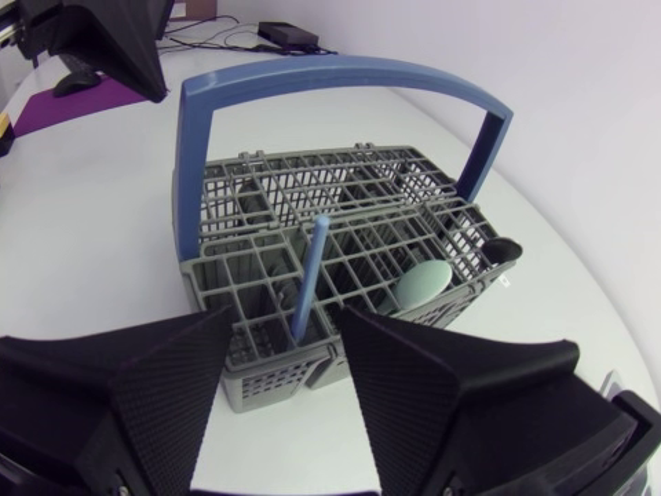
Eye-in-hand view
The spot at 214,104 lies at roughly 0.092m from the camera.
The spot at 514,171 lies at roughly 0.567m from the camera.
The spot at 539,123 lies at roughly 0.481m from the camera.
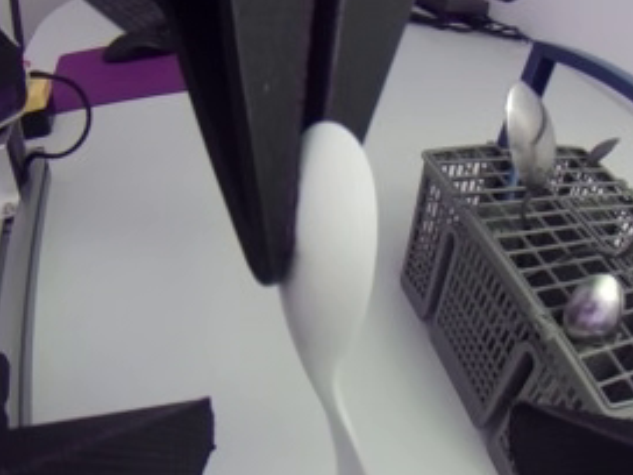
The spot at 122,31 lies at roughly 0.907m from the camera.
The spot at 566,424 lies at roughly 0.076m from the camera.
The spot at 420,264 lies at roughly 0.395m from the camera.
